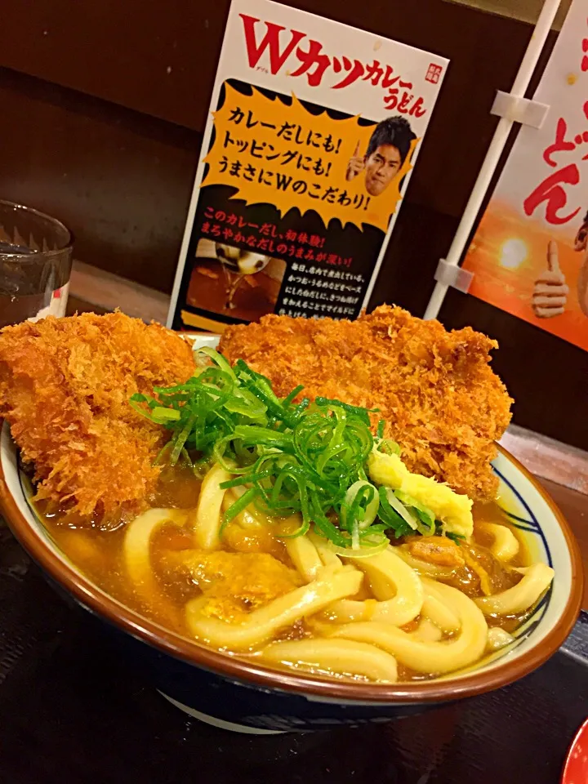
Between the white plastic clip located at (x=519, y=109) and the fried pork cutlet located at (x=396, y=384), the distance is 15 centimetres.
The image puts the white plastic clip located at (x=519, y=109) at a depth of 40 centimetres.
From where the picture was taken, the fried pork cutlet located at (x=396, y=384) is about 35 centimetres away.
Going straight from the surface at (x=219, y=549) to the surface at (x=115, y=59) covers 28 centimetres.
